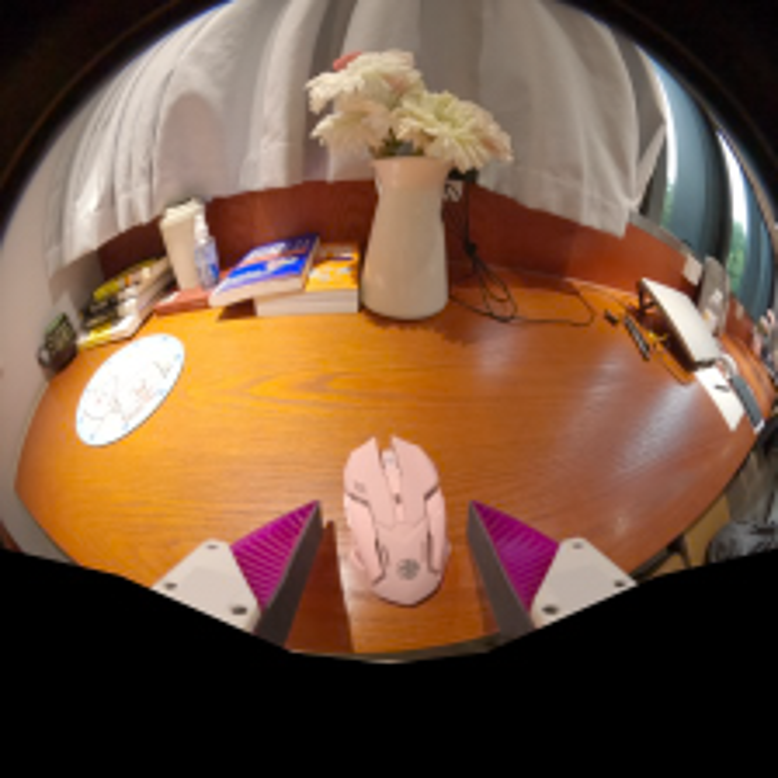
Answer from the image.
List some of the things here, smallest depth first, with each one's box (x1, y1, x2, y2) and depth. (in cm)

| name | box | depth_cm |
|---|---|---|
| pink computer mouse | [344, 438, 452, 604] | 17.7 |
| white cup | [160, 198, 205, 288] | 33.7 |
| white vase | [361, 156, 452, 320] | 35.3 |
| clear plastic bottle | [194, 212, 219, 288] | 38.6 |
| book | [254, 243, 361, 316] | 39.3 |
| book | [208, 233, 320, 306] | 40.3 |
| book | [153, 288, 208, 316] | 41.2 |
| black cable | [445, 181, 597, 326] | 51.0 |

